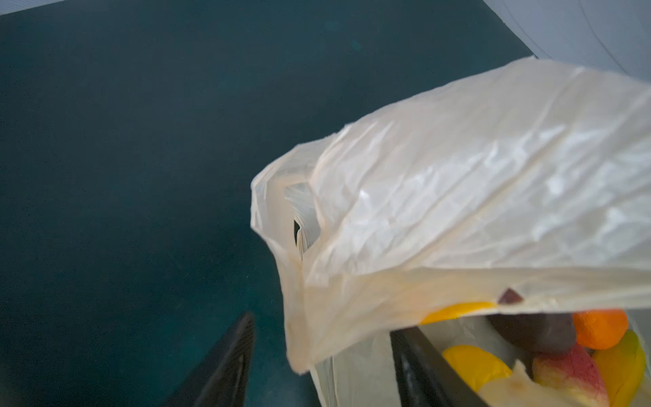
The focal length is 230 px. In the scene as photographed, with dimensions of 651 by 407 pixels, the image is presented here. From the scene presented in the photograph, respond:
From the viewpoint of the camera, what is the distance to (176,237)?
19.0 cm

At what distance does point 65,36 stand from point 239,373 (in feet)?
1.073

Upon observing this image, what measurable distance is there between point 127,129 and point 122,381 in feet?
0.614

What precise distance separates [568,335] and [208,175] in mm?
332

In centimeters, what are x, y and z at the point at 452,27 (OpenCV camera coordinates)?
(20.9, -26.0, 36.7)

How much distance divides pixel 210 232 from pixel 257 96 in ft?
0.470

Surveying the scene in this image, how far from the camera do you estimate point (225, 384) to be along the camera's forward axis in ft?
0.243

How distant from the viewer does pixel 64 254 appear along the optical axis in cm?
17.0

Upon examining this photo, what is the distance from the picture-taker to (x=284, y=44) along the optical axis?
0.275 meters

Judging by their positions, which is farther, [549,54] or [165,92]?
[549,54]

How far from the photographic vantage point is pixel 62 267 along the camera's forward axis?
0.167 meters

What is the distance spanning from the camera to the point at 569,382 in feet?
0.581

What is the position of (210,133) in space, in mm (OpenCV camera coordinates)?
(-110, -61, 222)

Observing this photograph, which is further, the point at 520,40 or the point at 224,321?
the point at 520,40

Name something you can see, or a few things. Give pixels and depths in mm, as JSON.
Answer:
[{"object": "fruits", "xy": [562, 347], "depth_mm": 185}]

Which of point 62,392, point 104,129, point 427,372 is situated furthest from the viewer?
point 104,129

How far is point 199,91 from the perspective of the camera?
233 millimetres

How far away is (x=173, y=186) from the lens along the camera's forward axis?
201 millimetres
